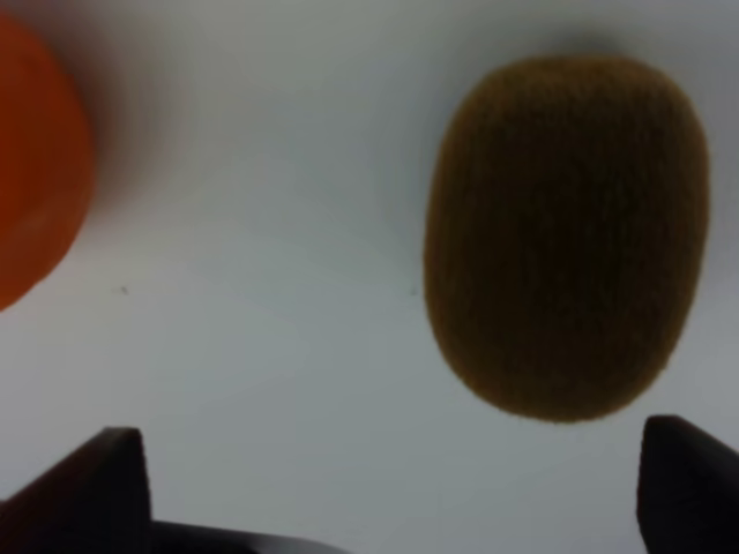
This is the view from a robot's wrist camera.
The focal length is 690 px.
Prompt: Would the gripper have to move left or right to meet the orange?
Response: left

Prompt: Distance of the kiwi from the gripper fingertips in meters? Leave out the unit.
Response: 0.054

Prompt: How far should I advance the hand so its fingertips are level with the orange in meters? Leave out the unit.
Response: 0.036

